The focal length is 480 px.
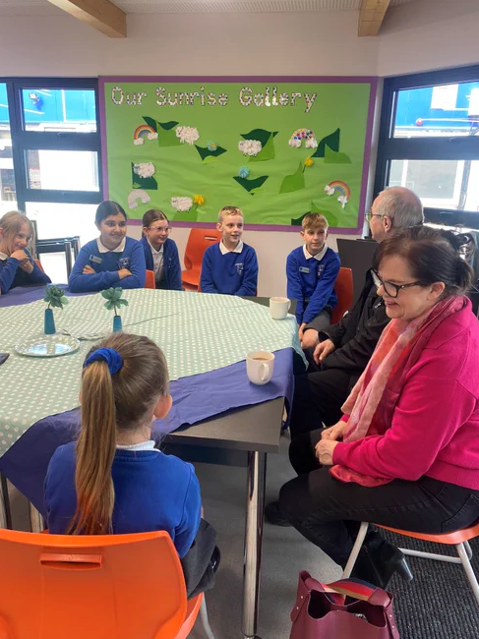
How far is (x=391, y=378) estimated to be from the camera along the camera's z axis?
133cm

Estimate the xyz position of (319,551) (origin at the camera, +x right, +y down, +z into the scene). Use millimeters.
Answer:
(290, 846, 1745)

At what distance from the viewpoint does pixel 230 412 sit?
125cm

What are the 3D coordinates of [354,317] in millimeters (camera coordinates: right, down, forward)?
(524, -11, 2176)

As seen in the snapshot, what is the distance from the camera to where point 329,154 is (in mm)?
4028

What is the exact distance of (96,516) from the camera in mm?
862

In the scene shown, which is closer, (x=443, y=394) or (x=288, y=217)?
(x=443, y=394)

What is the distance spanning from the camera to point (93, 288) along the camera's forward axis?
7.96ft

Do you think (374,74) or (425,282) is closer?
(425,282)

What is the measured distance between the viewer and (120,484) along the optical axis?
90 cm

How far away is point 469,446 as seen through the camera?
119 cm

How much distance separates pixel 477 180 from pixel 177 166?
2.47 meters

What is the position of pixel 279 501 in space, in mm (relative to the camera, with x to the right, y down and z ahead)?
(118, 535, 1406)

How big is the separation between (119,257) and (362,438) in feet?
5.93

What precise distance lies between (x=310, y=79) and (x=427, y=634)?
3.81 metres

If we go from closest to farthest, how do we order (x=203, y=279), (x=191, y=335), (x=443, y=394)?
(x=443, y=394)
(x=191, y=335)
(x=203, y=279)

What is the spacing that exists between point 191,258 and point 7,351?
2.60 meters

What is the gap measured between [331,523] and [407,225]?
1192 mm

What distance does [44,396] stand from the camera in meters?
1.27

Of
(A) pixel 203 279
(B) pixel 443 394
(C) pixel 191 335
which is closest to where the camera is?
(B) pixel 443 394

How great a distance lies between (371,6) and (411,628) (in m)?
3.44

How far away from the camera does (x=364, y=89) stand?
12.6 feet

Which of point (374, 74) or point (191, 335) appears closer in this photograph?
point (191, 335)
